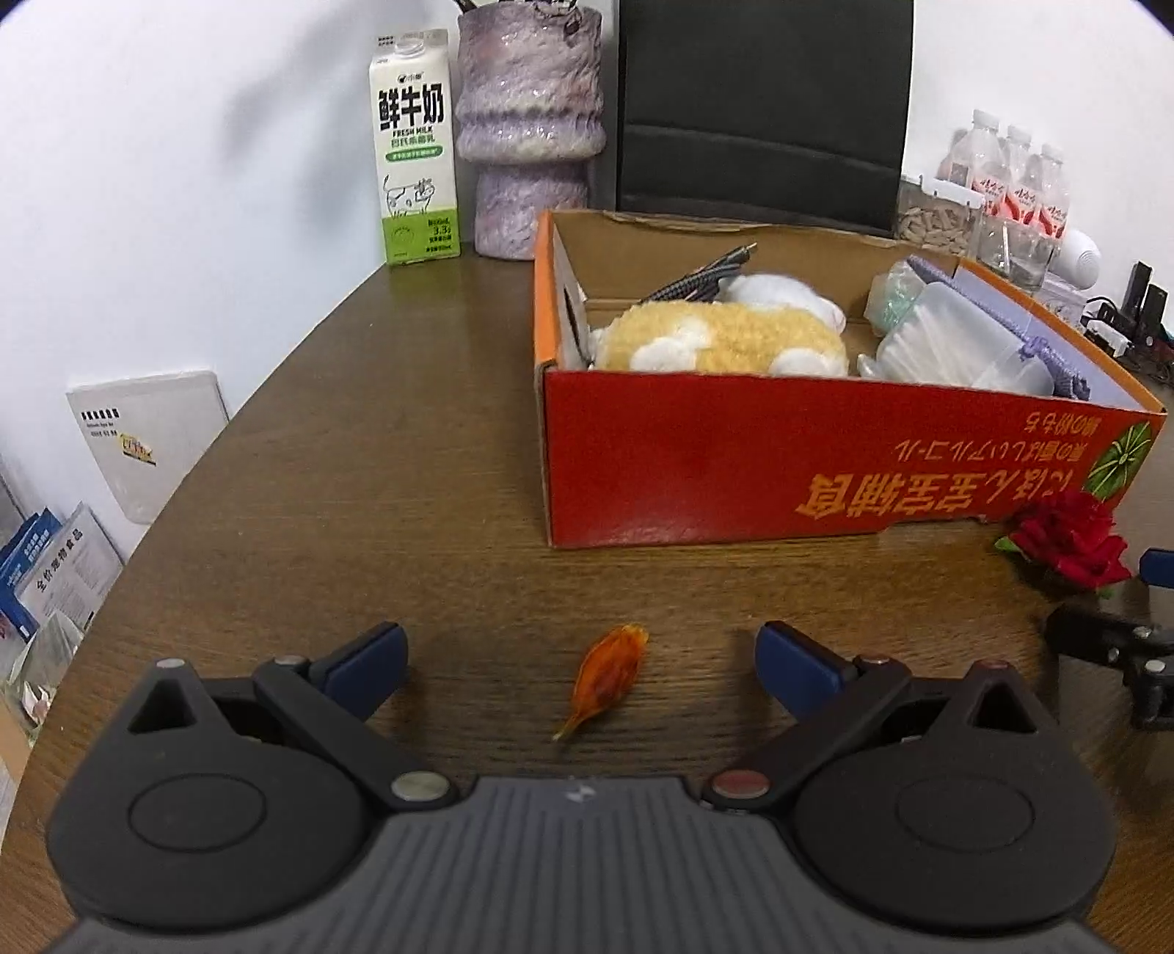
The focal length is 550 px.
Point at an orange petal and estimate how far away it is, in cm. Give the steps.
Location: (606, 676)
Edges: (577, 674), (626, 694)
Size in the image = sqrt((626 - 577)**2 + (694 - 674)**2) = 53 px
Physical size ~ 1.5 cm
Distance from the camera = focal length * physical size / size in the image = 550 * 1.5 / 53 = 15.6 cm
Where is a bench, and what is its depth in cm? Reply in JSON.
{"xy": [367, 478], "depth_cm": 22.7}
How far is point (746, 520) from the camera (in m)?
0.185
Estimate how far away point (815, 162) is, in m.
0.387
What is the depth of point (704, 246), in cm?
33.7
